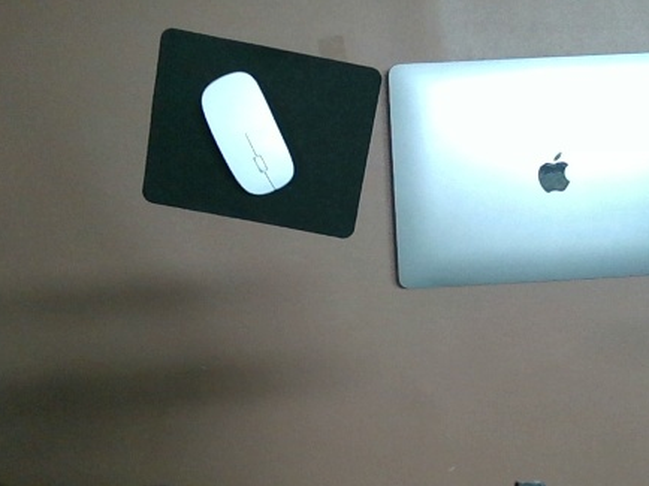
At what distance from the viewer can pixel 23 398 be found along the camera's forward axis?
24.26 inches

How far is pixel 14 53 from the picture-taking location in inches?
22.52

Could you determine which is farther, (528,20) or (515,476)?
(515,476)

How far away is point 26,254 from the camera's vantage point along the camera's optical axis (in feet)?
1.958

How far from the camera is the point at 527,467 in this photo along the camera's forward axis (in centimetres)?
58.3

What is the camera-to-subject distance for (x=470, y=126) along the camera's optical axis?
541 millimetres

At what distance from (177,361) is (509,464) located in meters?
0.362

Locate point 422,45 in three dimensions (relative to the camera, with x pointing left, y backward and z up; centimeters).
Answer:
(-9.1, -54.1, 18.2)

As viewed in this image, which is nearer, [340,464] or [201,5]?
[201,5]

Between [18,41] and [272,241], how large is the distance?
29.3 centimetres

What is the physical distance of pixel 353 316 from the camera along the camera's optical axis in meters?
0.578

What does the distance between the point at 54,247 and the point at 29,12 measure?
0.707 feet

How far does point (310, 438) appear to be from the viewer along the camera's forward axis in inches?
23.55

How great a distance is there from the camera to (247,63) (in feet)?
1.822

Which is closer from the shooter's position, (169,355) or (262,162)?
(262,162)

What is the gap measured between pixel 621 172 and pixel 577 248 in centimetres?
8.3

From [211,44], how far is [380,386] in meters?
0.368

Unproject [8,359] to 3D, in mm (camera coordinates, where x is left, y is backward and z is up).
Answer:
(319, -612, -119)

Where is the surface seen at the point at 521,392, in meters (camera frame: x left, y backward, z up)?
(-0.203, -0.574, -0.154)

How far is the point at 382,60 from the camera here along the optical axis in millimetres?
545

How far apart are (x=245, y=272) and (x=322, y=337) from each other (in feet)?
0.325
